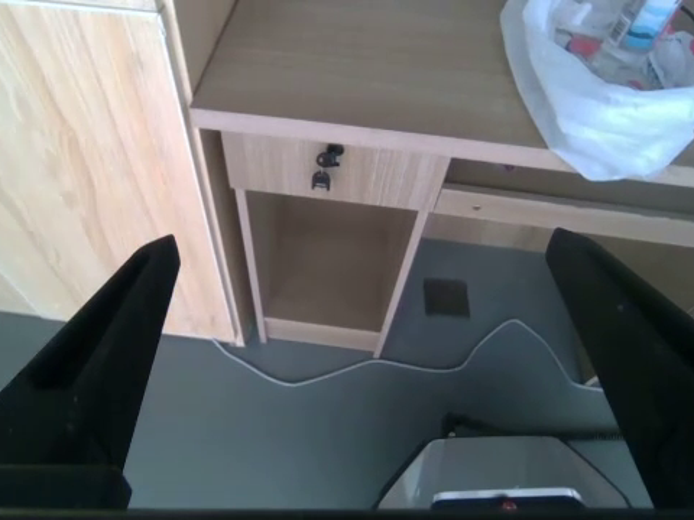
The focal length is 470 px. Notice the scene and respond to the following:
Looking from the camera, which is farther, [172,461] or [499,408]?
[499,408]

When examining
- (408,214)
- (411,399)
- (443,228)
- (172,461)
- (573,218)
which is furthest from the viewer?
(443,228)

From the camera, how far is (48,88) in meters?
0.548

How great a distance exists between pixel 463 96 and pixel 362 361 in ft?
2.326

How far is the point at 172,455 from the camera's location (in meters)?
0.984

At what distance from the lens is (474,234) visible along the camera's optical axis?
1336 mm

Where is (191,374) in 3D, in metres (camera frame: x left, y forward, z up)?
(0.367, 1.089, -0.272)

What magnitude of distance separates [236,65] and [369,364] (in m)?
0.762

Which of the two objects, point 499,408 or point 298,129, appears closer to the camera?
point 298,129

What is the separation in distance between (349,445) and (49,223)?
740mm

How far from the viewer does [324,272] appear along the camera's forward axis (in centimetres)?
113.5

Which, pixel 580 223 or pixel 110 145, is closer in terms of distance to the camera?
pixel 110 145

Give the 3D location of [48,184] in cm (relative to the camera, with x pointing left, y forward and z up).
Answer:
(44.8, 68.2, 11.4)

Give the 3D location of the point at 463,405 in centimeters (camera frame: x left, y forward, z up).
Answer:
(-26.8, 111.0, -33.8)

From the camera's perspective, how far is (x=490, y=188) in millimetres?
671

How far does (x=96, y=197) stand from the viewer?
697 millimetres

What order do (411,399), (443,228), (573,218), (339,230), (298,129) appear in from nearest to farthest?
(298,129) < (573,218) < (411,399) < (339,230) < (443,228)

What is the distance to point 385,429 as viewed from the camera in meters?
1.060

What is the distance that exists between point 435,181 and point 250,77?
276 millimetres

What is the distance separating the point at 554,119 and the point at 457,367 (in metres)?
0.736

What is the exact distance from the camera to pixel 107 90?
54.4 cm

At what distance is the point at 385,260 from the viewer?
1.119 metres

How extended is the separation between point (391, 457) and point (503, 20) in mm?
848
